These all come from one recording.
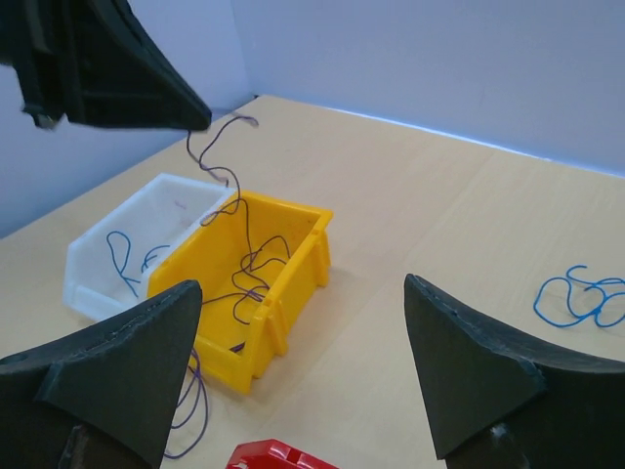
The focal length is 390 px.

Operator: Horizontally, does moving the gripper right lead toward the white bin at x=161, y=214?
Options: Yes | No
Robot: No
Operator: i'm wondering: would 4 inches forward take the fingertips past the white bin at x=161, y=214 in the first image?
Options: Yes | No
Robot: No
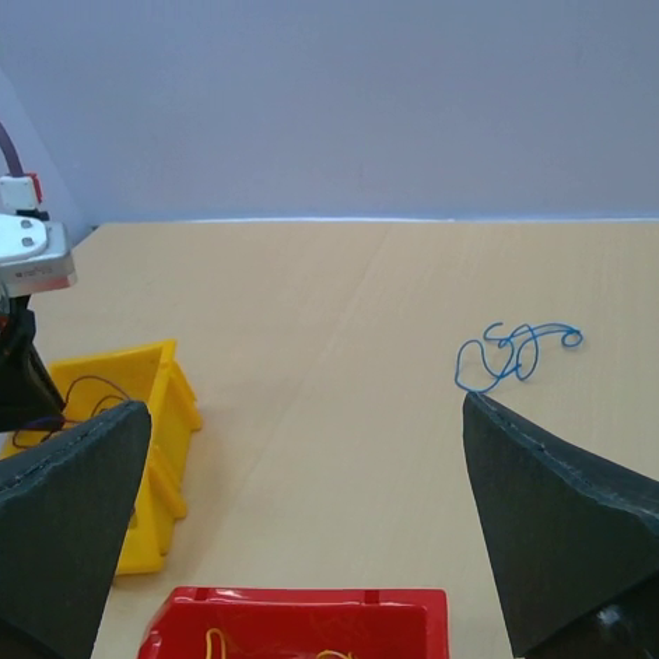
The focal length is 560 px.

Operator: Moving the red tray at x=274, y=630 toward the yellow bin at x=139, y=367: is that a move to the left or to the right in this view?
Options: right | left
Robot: left
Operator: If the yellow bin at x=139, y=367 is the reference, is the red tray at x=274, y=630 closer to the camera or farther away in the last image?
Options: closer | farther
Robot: closer
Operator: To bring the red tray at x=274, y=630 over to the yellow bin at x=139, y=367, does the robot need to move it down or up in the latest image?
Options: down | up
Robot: up
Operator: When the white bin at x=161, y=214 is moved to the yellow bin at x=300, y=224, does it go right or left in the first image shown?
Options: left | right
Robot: right
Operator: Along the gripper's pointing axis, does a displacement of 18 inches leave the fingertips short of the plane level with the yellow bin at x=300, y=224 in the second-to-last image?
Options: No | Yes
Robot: No
